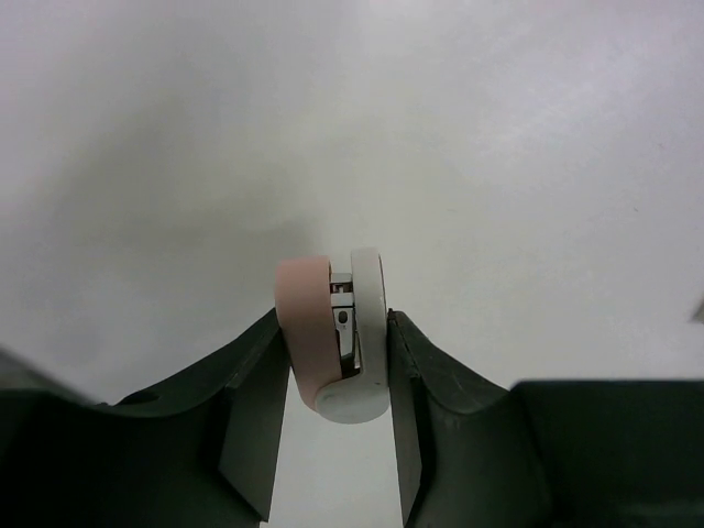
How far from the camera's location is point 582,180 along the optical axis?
0.180 meters

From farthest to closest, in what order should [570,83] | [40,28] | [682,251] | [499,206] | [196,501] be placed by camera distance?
[682,251], [499,206], [570,83], [40,28], [196,501]

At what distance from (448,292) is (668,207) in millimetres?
104

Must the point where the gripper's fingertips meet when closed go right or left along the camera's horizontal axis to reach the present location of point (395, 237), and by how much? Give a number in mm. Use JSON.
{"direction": "right", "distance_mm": 24}

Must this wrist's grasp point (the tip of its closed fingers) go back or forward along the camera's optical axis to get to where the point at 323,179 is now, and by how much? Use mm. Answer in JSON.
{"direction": "forward", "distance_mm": 20}

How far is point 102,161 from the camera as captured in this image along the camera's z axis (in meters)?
0.157

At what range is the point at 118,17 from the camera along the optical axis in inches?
5.28

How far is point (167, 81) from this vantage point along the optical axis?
145mm

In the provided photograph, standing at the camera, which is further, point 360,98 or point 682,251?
point 682,251

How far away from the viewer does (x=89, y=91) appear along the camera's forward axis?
5.70 inches

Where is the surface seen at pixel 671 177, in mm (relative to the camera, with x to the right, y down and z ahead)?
(135, -37, 183)

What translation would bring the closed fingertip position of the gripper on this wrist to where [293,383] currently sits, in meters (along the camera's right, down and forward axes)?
(-0.027, 0.044, 0.079)

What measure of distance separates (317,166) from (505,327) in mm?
128

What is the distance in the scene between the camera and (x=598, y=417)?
3.2 centimetres

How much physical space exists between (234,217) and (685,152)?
18.8cm

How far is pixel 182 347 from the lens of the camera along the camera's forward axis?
0.208 metres

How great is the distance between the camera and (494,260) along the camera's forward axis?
19.7 centimetres

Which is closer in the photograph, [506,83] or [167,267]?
[506,83]

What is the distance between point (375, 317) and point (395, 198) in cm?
6.4

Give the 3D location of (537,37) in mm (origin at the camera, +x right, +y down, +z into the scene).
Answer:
(63, -79, 148)

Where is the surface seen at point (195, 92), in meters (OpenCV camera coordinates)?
(-0.056, -0.059, 0.148)

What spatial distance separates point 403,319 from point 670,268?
162 millimetres

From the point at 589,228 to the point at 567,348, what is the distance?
75 millimetres

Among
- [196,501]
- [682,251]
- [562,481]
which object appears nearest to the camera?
[562,481]

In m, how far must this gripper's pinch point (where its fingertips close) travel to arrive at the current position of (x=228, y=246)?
0.063

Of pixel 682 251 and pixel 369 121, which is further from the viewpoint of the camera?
pixel 682 251

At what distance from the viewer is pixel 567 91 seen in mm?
159
